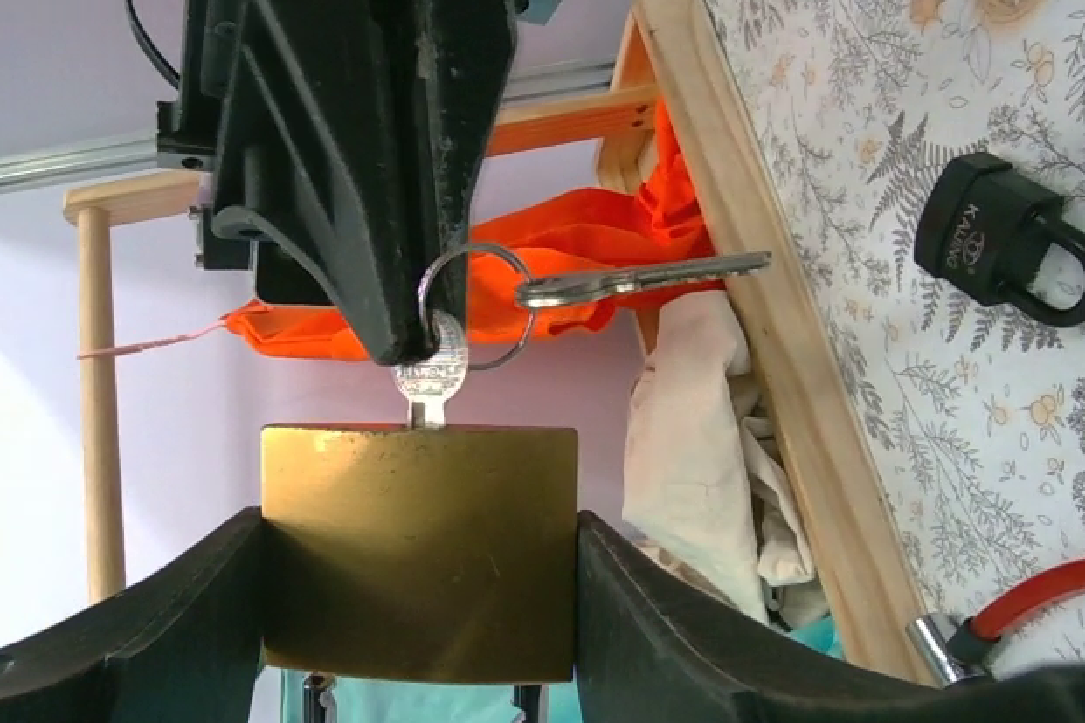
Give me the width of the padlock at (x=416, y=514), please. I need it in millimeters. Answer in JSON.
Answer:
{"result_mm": 52}
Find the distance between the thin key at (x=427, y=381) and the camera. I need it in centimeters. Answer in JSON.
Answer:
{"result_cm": 13.2}
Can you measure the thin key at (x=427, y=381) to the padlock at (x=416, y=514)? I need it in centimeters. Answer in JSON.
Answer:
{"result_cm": 2.3}
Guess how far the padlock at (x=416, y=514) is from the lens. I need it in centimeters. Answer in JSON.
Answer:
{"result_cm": 12.9}
